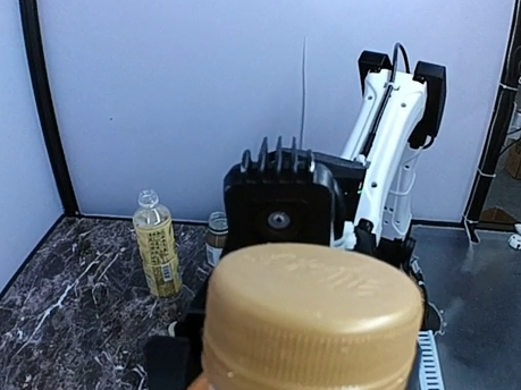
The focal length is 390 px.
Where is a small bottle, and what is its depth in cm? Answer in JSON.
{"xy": [151, 219], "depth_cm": 57.5}
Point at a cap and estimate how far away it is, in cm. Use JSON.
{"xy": [312, 325], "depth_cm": 6.2}
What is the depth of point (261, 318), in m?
0.064
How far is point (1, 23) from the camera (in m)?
0.574
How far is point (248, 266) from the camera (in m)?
0.076
